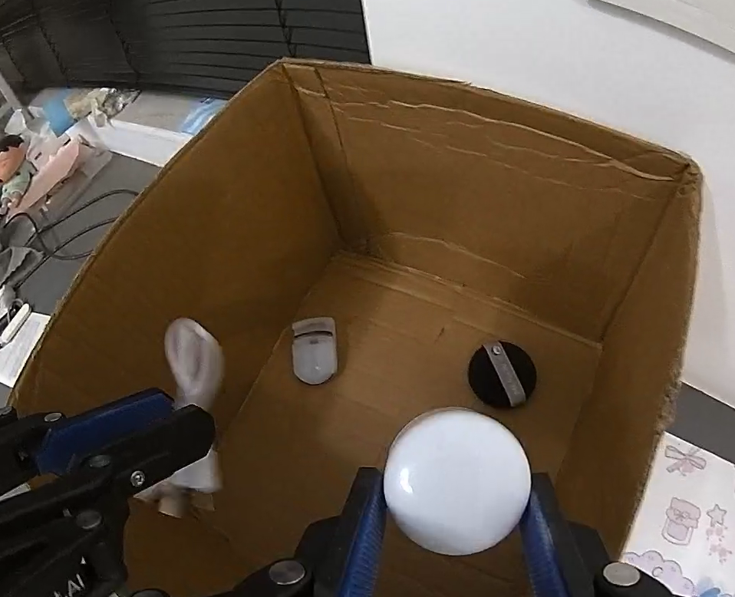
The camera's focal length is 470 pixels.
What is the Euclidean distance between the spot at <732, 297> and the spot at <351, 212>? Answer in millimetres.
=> about 313 mm
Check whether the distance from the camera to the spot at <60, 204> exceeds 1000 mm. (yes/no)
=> no
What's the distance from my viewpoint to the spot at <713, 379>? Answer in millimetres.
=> about 315 mm
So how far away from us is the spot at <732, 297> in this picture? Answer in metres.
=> about 0.244 m
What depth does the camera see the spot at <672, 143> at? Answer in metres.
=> about 0.199 m
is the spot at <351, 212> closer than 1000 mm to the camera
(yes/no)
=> yes
